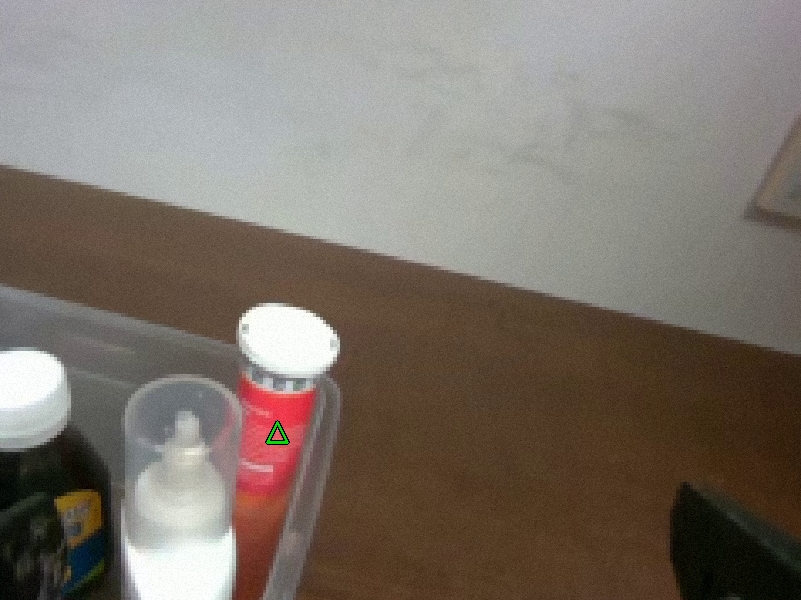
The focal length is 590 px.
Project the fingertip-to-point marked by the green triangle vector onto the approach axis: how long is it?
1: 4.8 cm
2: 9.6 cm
2
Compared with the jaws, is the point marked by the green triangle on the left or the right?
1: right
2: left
2
